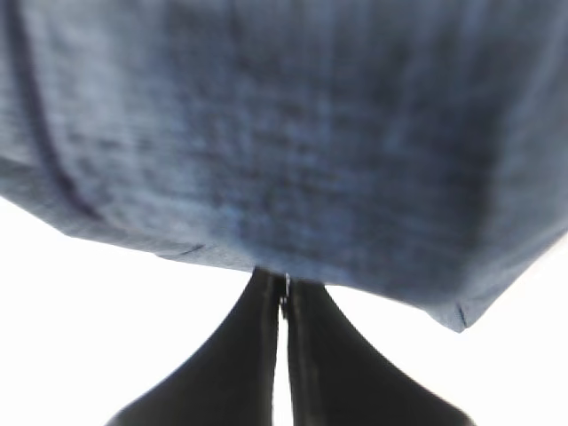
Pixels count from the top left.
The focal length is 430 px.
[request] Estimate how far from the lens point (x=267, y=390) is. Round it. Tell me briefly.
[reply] In camera coordinates, point (x=267, y=390) has a depth of 0.06 m.
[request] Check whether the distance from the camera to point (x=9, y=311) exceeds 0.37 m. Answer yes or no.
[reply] no
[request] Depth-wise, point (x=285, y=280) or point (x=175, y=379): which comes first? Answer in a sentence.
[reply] From the camera's viewpoint, the closer of point (x=285, y=280) and point (x=175, y=379) is point (x=175, y=379).
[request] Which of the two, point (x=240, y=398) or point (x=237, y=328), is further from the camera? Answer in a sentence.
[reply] Of point (x=240, y=398) and point (x=237, y=328), the camera is farther from point (x=237, y=328).
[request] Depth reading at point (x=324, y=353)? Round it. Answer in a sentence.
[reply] The distance from the camera to point (x=324, y=353) comes out to 0.07 m.
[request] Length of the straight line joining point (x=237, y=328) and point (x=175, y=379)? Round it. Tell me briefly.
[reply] distance from point (x=237, y=328) to point (x=175, y=379) is roughly 0.02 m
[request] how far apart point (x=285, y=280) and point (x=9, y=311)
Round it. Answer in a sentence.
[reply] The segment joining point (x=285, y=280) and point (x=9, y=311) has a length of 0.23 m.
